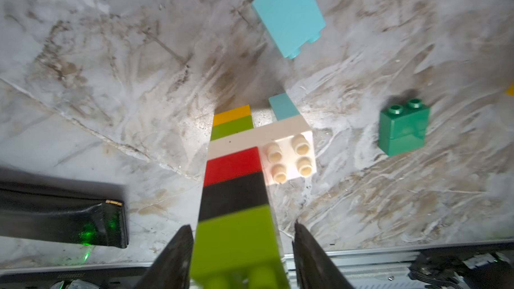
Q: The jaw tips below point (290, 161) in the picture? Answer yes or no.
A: Yes.
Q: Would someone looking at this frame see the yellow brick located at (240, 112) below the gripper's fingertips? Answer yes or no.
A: No.
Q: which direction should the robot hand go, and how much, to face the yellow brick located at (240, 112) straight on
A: Left 0.1in; up 1.1in.
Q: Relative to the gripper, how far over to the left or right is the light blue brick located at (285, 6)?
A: Right 1.0in.
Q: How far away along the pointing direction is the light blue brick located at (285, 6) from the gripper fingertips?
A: 3.1in.
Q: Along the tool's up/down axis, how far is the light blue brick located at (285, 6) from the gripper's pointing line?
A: Up 3.8in.
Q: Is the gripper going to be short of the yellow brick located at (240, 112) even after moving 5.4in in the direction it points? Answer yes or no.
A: No.
